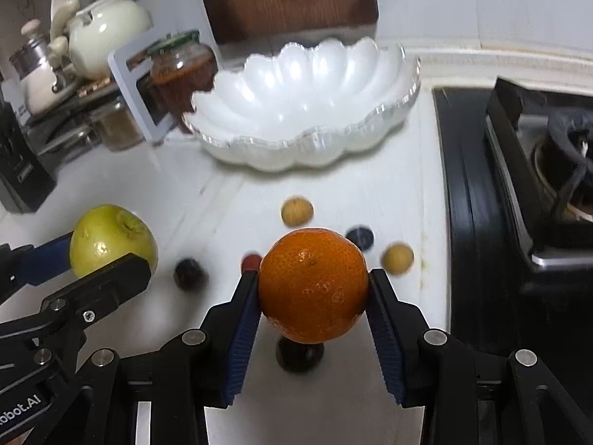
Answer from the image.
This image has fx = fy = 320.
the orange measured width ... 4 cm
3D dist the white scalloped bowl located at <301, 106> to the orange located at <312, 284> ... 36 cm
